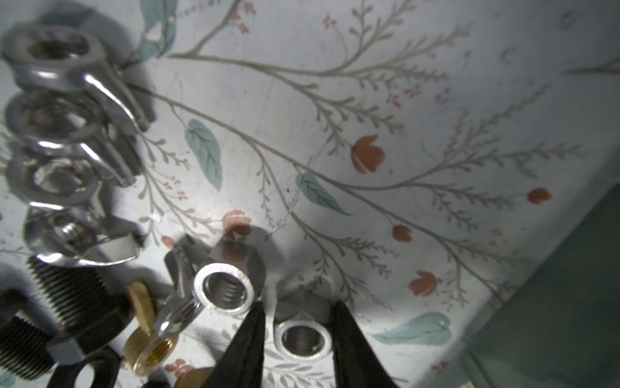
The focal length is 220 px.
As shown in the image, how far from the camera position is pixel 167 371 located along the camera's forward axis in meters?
0.118

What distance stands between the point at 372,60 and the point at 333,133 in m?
0.022

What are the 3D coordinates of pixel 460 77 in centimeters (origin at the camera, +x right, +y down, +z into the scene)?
(4.6, -3.0, 6.2)

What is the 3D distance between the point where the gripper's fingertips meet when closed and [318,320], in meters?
0.012

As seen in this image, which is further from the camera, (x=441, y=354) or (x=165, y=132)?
(x=441, y=354)

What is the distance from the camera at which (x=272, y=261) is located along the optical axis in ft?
0.291

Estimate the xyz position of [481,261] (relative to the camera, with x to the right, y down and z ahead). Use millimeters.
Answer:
(68, 25, 82)

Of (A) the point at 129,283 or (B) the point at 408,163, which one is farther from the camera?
(A) the point at 129,283

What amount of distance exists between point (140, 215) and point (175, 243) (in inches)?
0.65

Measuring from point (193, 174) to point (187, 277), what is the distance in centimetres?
3.7

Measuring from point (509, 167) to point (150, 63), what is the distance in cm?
11.7

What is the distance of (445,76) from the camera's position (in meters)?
0.063

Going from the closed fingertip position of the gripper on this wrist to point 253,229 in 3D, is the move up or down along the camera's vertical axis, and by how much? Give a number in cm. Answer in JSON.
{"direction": "up", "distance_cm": 3.6}

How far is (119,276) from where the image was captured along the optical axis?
9.6 cm

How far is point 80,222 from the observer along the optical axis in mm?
77

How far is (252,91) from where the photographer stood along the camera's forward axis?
0.068m

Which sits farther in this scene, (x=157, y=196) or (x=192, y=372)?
(x=192, y=372)

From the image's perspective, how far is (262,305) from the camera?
9.0cm

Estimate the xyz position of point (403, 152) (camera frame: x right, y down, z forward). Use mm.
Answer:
(34, -11, 71)

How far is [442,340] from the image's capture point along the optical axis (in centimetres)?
9.6

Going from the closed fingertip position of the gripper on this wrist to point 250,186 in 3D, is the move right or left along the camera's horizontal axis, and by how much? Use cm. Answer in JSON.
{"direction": "left", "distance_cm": 1.7}

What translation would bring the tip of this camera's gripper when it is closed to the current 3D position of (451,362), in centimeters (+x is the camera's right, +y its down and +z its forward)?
(6.9, 2.1, 0.2)

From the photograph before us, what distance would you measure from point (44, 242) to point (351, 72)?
111mm

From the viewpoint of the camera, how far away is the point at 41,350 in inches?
4.17

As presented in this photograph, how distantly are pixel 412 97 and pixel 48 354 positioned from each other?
192 mm
